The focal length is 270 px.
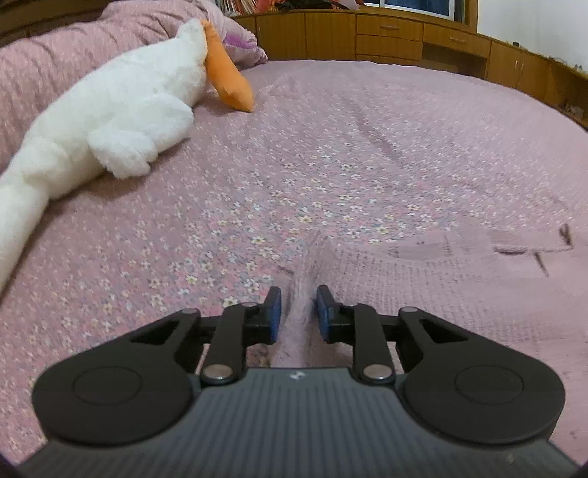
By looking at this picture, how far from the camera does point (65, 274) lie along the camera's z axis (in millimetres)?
207

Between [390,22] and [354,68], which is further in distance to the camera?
[390,22]

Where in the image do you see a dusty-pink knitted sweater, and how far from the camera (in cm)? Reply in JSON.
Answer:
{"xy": [423, 279], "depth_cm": 17.7}

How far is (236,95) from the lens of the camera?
0.511 meters

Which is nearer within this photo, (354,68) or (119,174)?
(119,174)

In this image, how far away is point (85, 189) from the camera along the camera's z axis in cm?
33.9

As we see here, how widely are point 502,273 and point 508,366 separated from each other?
0.170 meters

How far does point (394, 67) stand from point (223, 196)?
1161 millimetres

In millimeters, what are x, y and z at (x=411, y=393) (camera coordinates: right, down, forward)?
(25, 37, 49)

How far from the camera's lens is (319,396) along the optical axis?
51 millimetres

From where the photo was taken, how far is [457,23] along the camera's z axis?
1.805 metres

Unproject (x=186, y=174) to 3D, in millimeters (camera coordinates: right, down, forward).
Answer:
(-149, -71, 343)

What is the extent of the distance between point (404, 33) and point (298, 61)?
1263 mm

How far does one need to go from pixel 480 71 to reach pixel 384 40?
38.77 inches

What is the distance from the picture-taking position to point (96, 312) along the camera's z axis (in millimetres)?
178

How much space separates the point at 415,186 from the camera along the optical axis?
0.971 ft

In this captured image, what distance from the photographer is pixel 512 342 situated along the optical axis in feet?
0.398

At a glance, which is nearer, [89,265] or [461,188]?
[89,265]
